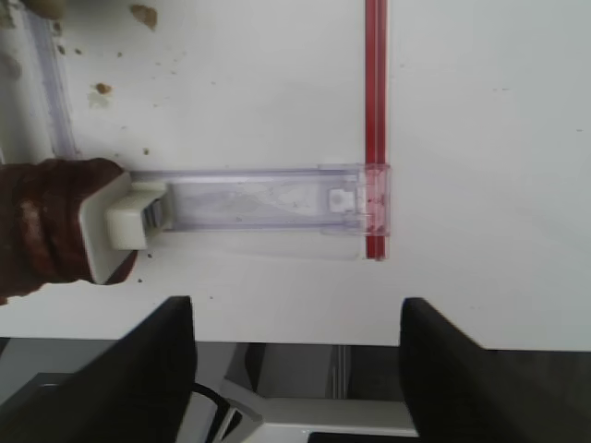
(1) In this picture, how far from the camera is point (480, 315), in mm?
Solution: 257
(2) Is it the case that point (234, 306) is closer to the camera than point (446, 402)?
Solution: No.
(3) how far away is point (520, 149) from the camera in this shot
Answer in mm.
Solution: 225
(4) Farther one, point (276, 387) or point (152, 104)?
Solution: point (276, 387)
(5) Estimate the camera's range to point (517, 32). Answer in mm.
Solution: 208
